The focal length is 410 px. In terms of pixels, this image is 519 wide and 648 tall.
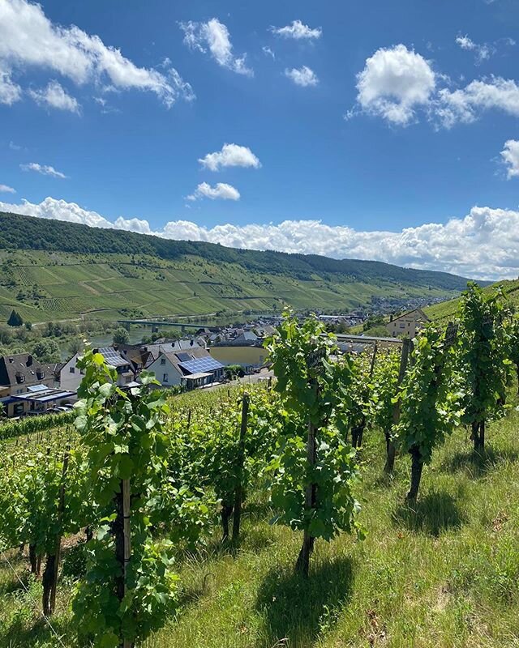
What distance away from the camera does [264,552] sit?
7.09m

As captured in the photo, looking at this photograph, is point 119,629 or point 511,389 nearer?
point 119,629

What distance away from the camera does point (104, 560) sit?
4.12m

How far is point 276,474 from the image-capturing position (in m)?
6.23

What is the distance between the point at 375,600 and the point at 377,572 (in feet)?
1.48

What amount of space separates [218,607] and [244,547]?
87.6 inches

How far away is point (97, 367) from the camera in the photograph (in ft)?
12.0

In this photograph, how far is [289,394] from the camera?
5664mm

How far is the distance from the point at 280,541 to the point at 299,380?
147 inches

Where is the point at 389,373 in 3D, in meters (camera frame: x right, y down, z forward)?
(4.21, 1.59, 13.13)

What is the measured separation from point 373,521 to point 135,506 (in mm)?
4533

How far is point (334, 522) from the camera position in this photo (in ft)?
18.3

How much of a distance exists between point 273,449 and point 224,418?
187cm

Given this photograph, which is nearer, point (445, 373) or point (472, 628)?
point (472, 628)

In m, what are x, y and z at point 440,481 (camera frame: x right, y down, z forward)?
(3.58, 3.12, 8.02)

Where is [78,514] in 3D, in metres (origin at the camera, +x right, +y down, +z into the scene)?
(-3.43, 3.62, 7.69)

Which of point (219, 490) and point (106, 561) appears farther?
point (219, 490)

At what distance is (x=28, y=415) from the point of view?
181 ft

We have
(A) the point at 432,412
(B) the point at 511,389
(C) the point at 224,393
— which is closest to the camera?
(A) the point at 432,412

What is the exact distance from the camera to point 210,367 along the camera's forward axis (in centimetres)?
6869

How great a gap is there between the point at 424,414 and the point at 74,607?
20.2 feet

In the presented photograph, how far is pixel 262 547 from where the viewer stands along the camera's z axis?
751 centimetres

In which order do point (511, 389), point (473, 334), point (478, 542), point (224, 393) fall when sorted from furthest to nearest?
point (224, 393), point (511, 389), point (473, 334), point (478, 542)
